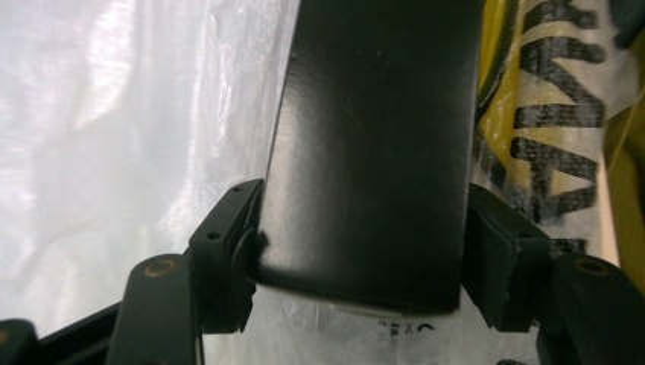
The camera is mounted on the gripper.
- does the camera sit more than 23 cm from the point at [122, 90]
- No.
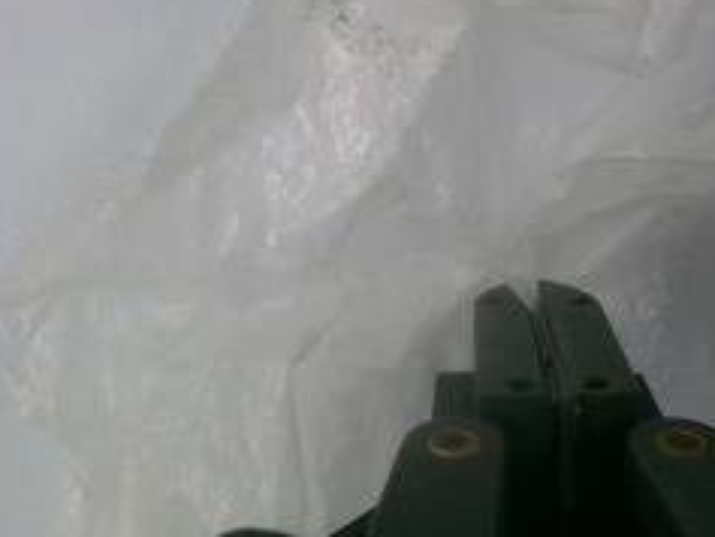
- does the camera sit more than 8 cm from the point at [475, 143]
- Yes.
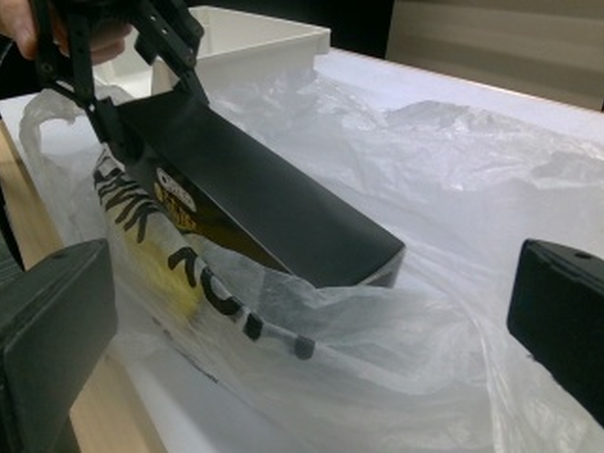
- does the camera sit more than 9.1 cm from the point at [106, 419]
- Yes.
